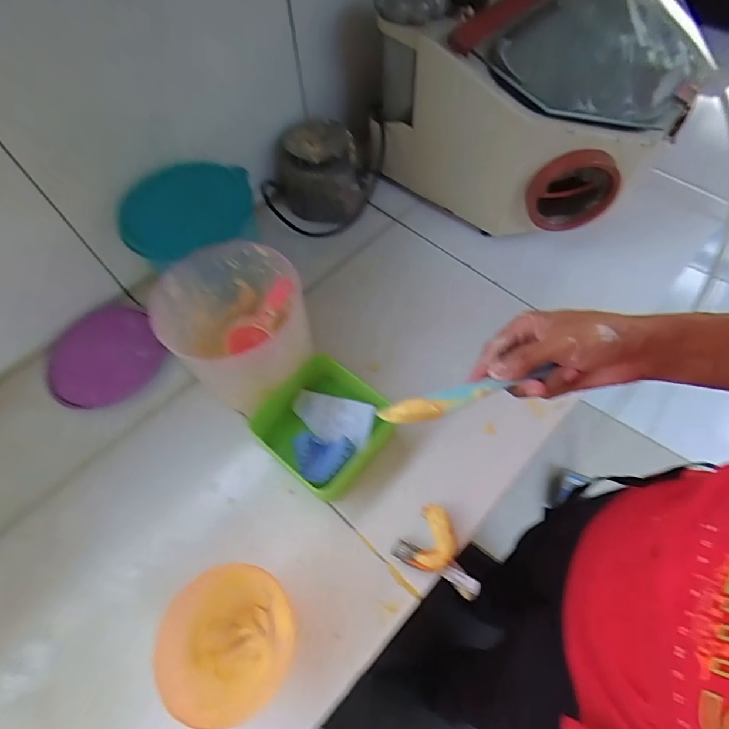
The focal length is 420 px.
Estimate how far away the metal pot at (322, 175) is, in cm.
69.4
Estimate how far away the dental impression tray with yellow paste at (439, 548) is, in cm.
46.0
